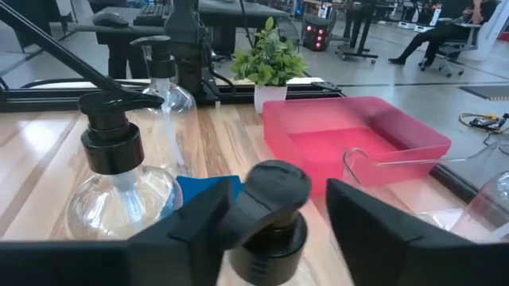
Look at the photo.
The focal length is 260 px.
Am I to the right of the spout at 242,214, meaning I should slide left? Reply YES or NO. YES
